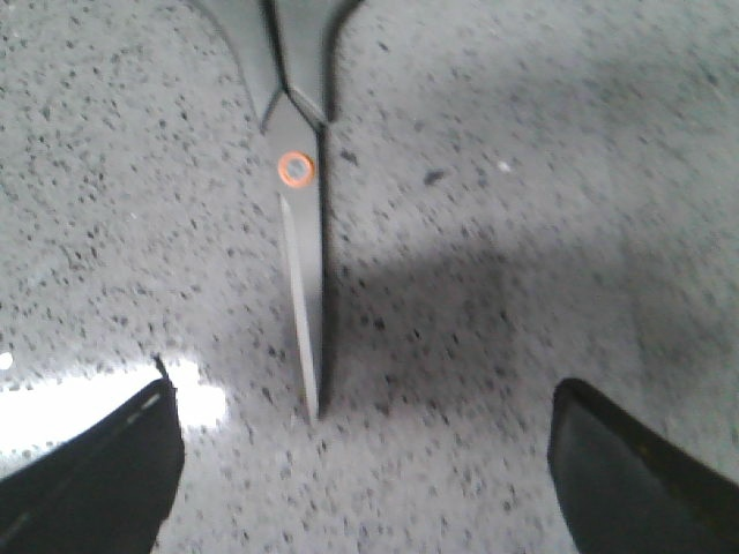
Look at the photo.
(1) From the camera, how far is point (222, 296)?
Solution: 187 millimetres
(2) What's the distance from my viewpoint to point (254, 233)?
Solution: 188 millimetres
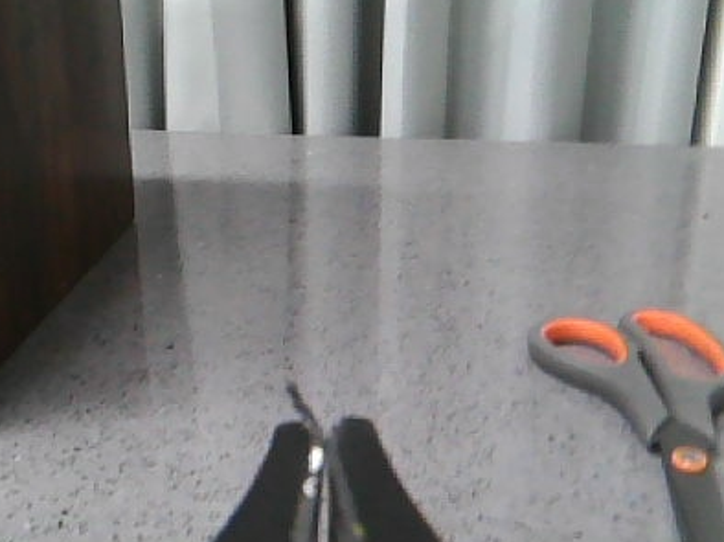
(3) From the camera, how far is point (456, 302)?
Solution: 435 millimetres
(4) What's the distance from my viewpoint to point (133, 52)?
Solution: 760 millimetres
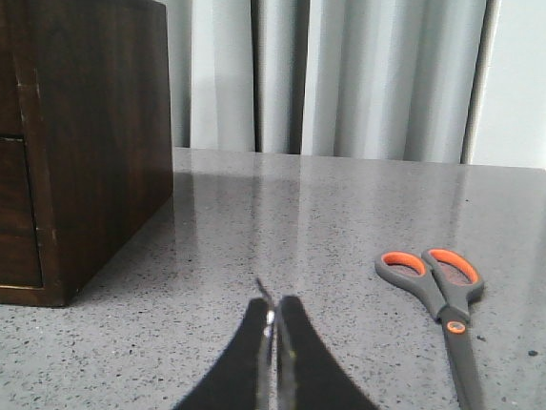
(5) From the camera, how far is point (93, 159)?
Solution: 339 millimetres
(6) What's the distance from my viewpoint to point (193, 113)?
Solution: 758 millimetres
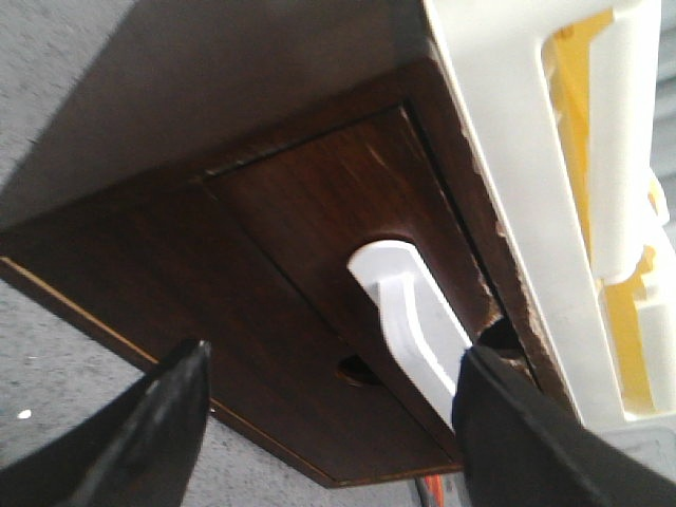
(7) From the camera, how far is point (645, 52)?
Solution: 165 millimetres
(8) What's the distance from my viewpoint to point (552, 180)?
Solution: 195 millimetres
